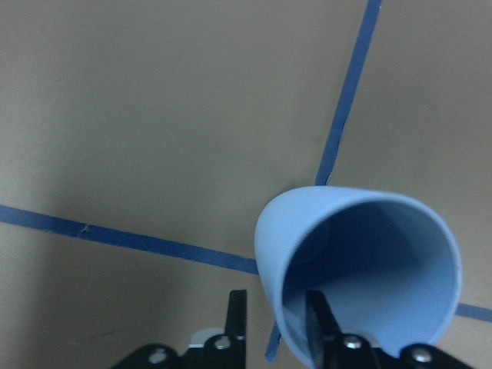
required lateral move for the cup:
Right
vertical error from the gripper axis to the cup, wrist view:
Up: 1.4 cm
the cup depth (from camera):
20.3 cm
